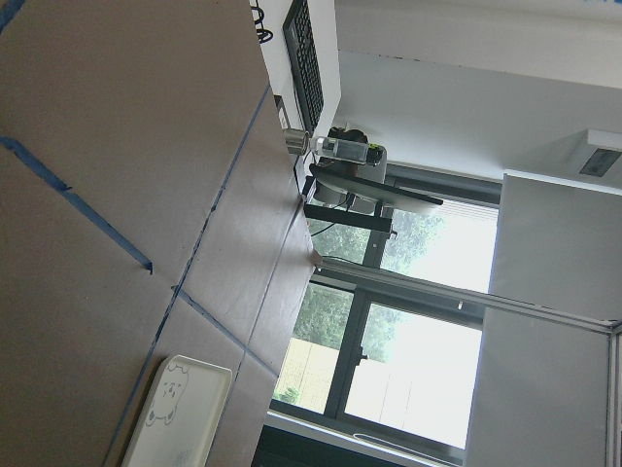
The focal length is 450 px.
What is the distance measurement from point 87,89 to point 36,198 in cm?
10.8

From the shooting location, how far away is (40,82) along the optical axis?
0.35 metres

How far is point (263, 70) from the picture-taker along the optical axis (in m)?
0.77

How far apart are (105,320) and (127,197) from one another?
13.9 centimetres

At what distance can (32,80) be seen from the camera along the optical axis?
0.35 meters

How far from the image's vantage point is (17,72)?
0.33 metres

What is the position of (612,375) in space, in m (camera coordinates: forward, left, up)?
(1.207, -0.809, -0.373)

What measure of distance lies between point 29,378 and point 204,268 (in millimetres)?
324

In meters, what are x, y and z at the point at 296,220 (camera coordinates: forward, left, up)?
(1.170, 0.038, 0.041)

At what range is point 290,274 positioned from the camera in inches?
48.13

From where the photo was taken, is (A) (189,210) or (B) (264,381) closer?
(A) (189,210)

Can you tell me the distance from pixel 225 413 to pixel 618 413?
1006mm

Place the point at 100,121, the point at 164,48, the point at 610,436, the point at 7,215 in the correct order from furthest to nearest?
the point at 610,436 > the point at 164,48 > the point at 100,121 > the point at 7,215

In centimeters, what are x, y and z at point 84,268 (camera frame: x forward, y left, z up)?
(44.6, 22.5, -3.1)

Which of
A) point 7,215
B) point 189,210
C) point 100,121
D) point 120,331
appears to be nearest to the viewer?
point 7,215

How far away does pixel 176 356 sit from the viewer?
65.3cm

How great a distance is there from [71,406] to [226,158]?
1.306ft

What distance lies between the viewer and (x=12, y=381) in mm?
389

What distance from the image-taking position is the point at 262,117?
0.81m

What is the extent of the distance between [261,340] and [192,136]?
63.6cm

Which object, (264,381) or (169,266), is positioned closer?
(169,266)

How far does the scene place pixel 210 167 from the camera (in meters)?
0.66

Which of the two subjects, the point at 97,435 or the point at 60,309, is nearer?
the point at 60,309
